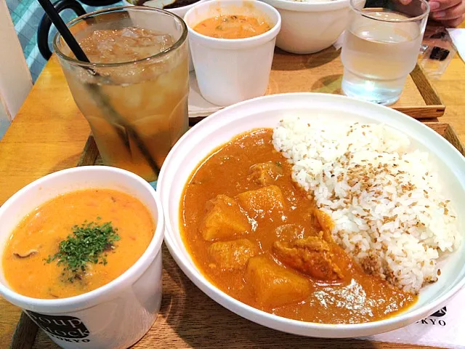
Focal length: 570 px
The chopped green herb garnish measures 1.4 in across.
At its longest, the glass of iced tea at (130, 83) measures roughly 4.8 in.
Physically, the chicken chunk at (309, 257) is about 1.8 in in length.
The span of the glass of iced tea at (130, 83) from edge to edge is 3.3 in.
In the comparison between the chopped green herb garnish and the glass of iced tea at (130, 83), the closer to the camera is the chopped green herb garnish.
